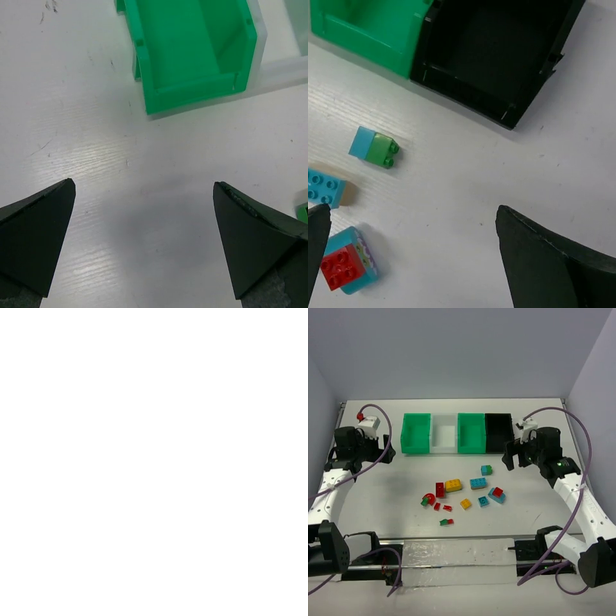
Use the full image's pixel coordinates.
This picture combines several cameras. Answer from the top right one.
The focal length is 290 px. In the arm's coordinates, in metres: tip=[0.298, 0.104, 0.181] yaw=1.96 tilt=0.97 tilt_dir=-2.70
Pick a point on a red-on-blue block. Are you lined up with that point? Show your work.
Red-on-blue block: pixel (347, 260)
Going straight down, the gripper lands at: (432, 206)
Offset right in the picture ≈ -0.076 m
Offset up in the picture ≈ -0.049 m
Picture right, in the arm's axes = (cos(yaw), sin(yaw)) = (cos(1.96), sin(1.96)) = (-0.379, 0.925)
Picture up, in the arm's axes = (-sin(yaw), cos(yaw)) = (-0.925, -0.379)
Move = offset right × picture right + offset up × picture up = -0.076 × (-0.379, 0.925) + (-0.049) × (-0.925, -0.379) = (0.074, -0.052) m
Target = tip + move = (0.298, 0.104) + (0.074, -0.052) = (0.372, 0.052) m
Distance to move = √(0.074² + (-0.052)²) = 0.090 m
Lined up (within 0.02 m)? 0.090 ≥ 0.02, so no
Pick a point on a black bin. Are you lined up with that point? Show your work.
Black bin: pixel (494, 51)
Going straight down, the gripper lands at: (432, 206)
Offset right in the picture ≈ 0.071 m
Offset up in the picture ≈ 0.174 m
Picture right, in the arm's axes = (cos(yaw), sin(yaw)) = (cos(1.96), sin(1.96)) = (-0.379, 0.925)
Picture up, in the arm's axes = (-sin(yaw), cos(yaw)) = (-0.925, -0.379)
Move = offset right × picture right + offset up × picture up = 0.071 × (-0.379, 0.925) + 0.174 × (-0.925, -0.379) = (-0.188, 0.000) m
Target = tip + move = (0.298, 0.104) + (-0.188, 0.000) = (0.110, 0.104) m
Distance to move = √((-0.188)² + 0.000²) = 0.188 m
Lined up (within 0.02 m)? 0.188 ≥ 0.02, so no
